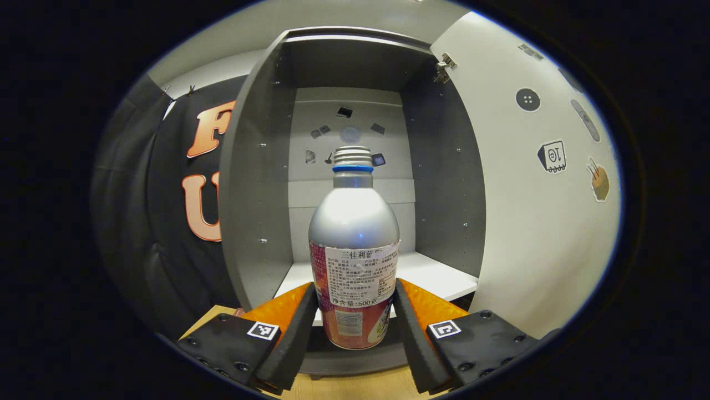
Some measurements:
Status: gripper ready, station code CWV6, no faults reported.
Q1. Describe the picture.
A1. A gripper with orange and black fingers holds a silver bottle in front of an open dark cabinet with a pale back panel.

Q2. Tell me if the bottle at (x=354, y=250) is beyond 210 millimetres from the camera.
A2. Nope

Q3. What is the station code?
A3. CWV6

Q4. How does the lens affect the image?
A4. The wide fisheye lens bends straight lines and leaves dark corners around the view.

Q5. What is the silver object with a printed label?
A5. A metal bottle

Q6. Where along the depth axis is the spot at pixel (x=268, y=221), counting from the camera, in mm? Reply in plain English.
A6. The camera sees the spot at pixel (x=268, y=221) at a depth of 284 millimetres.

